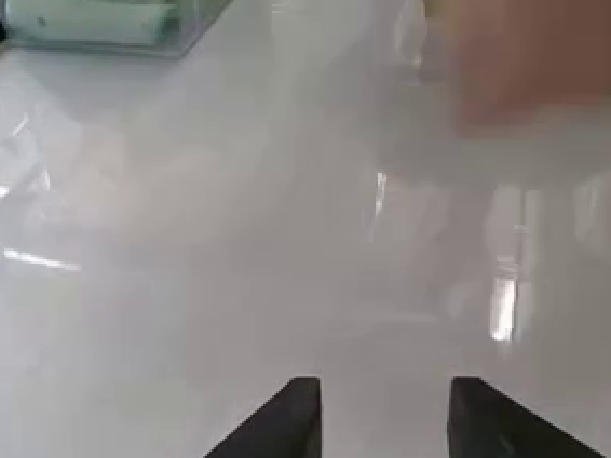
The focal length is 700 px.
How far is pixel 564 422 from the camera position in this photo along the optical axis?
0.26 m

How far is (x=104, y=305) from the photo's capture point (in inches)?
12.77

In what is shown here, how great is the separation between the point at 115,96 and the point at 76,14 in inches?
3.16

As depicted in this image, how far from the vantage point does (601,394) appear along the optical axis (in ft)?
0.88

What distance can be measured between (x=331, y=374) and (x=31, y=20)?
38.5cm

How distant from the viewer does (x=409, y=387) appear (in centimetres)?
27.7

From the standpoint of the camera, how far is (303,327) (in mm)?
307

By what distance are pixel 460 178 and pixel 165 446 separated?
0.22 meters

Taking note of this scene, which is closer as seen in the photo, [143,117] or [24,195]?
[24,195]

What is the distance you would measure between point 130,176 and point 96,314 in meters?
0.11

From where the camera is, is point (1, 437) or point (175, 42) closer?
point (1, 437)

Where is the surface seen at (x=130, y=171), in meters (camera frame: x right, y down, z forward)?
(-0.100, -0.032, 0.411)

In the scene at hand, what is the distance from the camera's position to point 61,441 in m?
0.27

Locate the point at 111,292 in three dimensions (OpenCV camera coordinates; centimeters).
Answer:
(-9.1, 3.0, 33.1)

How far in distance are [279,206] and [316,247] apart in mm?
41

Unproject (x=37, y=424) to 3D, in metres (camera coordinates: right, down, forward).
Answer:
(-0.106, 0.078, 0.274)

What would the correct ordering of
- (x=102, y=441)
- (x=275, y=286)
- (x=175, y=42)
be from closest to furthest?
(x=102, y=441) < (x=275, y=286) < (x=175, y=42)

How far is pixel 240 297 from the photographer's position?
324 millimetres

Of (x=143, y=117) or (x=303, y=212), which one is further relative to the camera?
(x=143, y=117)

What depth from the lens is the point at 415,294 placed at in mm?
319

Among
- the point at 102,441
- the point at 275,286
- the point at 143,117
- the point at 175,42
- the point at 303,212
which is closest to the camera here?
the point at 102,441

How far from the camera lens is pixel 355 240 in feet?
1.15

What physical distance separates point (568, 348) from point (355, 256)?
109 millimetres
